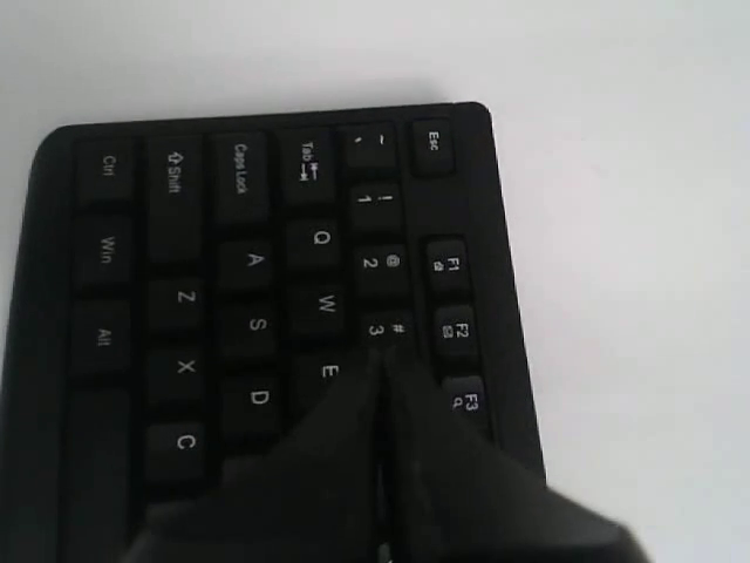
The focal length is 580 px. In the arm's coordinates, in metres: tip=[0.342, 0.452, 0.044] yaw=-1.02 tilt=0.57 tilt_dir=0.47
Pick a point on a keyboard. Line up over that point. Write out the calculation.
Keyboard: pixel (206, 264)
Where the gripper would land: (365, 409)
Gap right in the picture ~ -0.046 m
Gap up in the picture ~ 0.039 m
Picture right, in the arm's axes = (cos(yaw), sin(yaw)) = (cos(-1.02), sin(-1.02)) = (0.523, -0.852)
Picture up, in the arm's axes = (-sin(yaw), cos(yaw)) = (0.852, 0.523)
Move = gap right * picture right + gap up * picture up = -0.046 * (0.523, -0.852) + 0.039 * (0.852, 0.523) = (0.009, 0.060) m
Target = tip + move = (0.342, 0.452) + (0.009, 0.060) = (0.351, 0.512) m
Length of the move = sqrt(0.009**2 + 0.060**2) = 0.061 m
Lined up already (within 0.02 m)? 0.061 >= 0.02, so no
